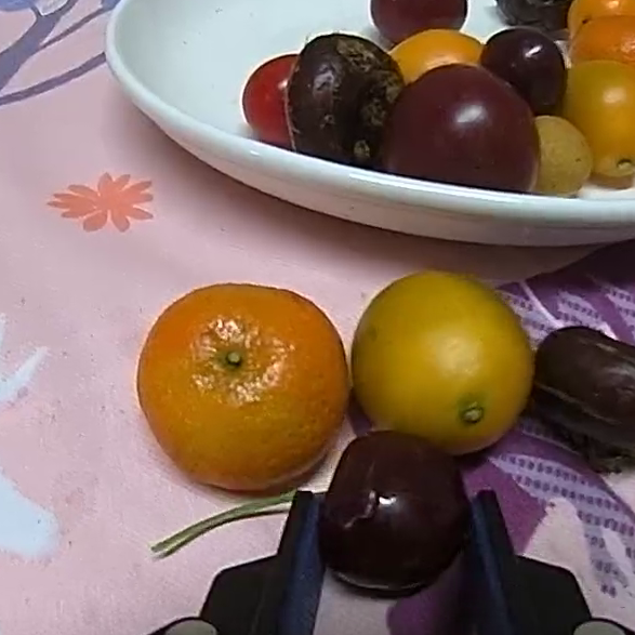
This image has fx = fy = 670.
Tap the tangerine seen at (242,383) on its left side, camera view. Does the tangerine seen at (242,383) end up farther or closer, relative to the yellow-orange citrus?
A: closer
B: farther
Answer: A
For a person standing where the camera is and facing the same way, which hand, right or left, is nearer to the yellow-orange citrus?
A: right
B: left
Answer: A
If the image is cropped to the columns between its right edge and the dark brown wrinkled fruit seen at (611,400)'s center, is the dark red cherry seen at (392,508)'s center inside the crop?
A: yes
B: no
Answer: B
